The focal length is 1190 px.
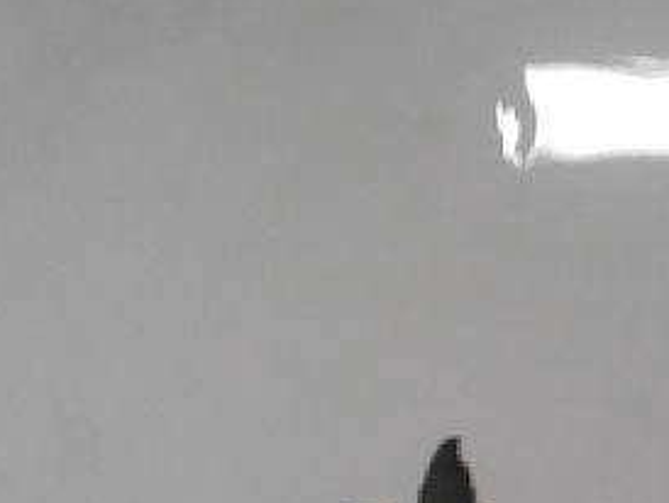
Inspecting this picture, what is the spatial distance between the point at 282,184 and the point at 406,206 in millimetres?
52

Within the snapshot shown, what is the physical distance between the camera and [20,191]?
19.61 inches

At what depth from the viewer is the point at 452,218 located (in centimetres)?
48.5

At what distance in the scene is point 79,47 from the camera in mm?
519

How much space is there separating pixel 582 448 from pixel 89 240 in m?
0.212

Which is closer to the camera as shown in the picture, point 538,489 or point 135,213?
point 538,489

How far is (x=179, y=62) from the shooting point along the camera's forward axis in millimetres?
515

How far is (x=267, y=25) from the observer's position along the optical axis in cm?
51.8

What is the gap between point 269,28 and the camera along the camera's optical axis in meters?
0.518

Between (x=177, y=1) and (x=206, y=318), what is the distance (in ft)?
0.465

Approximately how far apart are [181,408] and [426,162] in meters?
0.140

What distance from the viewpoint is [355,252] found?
48.3cm

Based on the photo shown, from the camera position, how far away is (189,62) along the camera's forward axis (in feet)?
1.688

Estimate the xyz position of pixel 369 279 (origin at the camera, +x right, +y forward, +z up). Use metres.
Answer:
(0.014, 0.479, -0.011)

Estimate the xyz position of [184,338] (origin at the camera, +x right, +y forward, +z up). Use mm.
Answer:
(-59, 475, -34)

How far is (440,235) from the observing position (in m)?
0.483

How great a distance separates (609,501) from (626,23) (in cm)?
20.2

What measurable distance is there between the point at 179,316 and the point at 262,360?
0.123 ft

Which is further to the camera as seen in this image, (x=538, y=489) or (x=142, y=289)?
(x=142, y=289)

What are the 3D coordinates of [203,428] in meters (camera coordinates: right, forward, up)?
(-0.050, 0.463, -0.068)
